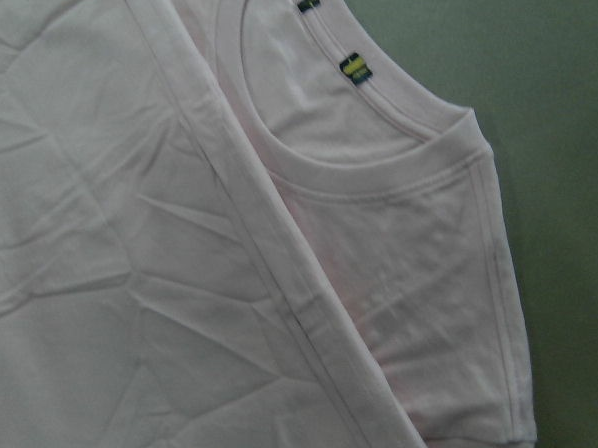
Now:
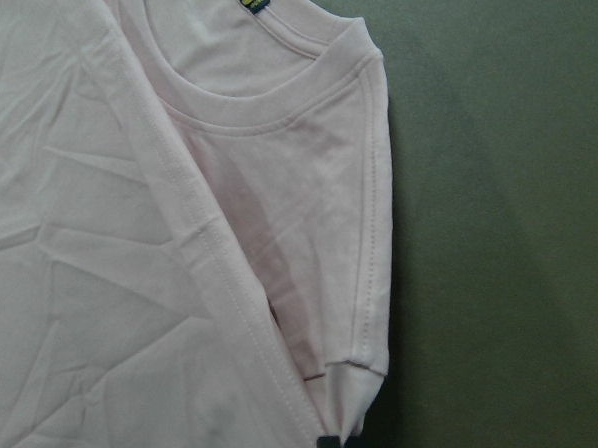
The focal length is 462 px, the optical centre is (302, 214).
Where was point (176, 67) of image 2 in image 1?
[272, 128]
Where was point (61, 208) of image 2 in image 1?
[152, 256]
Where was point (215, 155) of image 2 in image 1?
[308, 220]
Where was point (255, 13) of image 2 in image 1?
[356, 84]
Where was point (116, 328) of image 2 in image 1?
[203, 380]
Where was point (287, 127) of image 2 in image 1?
[386, 202]
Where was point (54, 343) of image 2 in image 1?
[141, 388]
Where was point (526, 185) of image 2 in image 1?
out of view
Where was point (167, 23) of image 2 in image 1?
[264, 84]
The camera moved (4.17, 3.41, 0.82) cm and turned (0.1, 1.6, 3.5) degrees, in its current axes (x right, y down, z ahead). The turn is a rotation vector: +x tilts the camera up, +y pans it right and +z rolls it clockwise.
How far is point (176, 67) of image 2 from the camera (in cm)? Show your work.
Same point in image 1: (272, 128)
Lens distortion: small
Without the rotation = (272, 128) rotated by (-0.1, -1.6, -3.5) degrees = (254, 131)
Shift in x = 254 − 176 = 78 px
Pixels from centre = 254 − 302 = -48 px
Depth = (focal length × move right − pixels from centre × move ahead) / shift = (462 × 4.17 − (-48) × 0.82) / 78 = (1926.54 − (-39.36)) / 78 = 1965.9 / 78 = 25.2 cm
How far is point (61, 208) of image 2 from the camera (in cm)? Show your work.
Same point in image 1: (152, 256)
Lens distortion: small
Without the rotation = (152, 256) rotated by (-0.1, -1.6, -3.5) degrees = (140, 267)
Shift in x = 140 − 61 = 79 px
Pixels from centre = 140 − 302 = -162 px
Depth = (focal length × move right − pixels from centre × move ahead) / shift = (462 × 4.17 − (-162) × 0.82) / 79 = (1926.54 − (-132.84)) / 79 = 2059.38 / 79 = 26.1 cm
